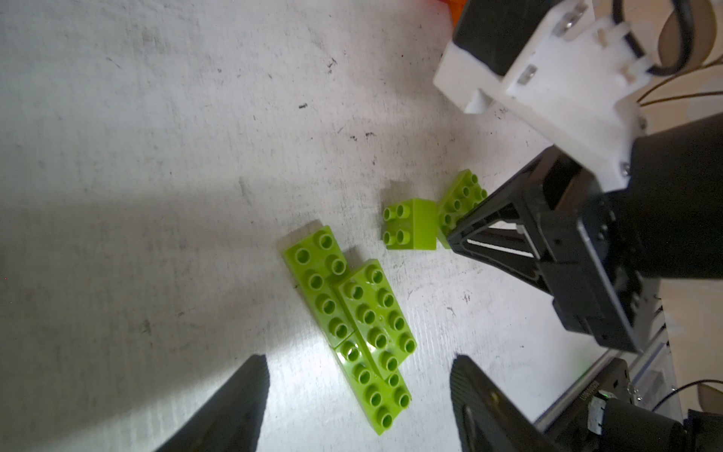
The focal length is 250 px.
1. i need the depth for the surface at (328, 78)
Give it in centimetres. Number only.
17.5
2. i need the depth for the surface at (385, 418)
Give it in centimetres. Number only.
16.3
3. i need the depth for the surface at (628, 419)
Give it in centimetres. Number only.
25.9
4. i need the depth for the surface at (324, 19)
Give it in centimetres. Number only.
17.7
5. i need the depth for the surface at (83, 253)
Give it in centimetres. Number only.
11.1
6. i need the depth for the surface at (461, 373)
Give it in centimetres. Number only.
8.6
